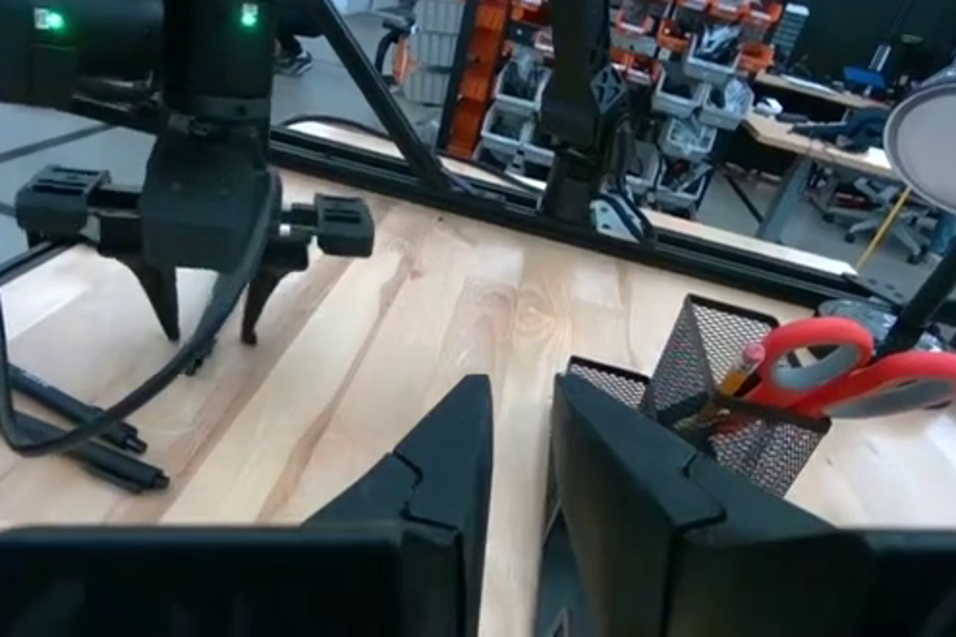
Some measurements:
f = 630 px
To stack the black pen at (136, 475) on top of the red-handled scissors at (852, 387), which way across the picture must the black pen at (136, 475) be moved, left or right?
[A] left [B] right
B
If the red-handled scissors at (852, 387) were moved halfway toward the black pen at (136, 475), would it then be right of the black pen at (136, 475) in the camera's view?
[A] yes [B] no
A
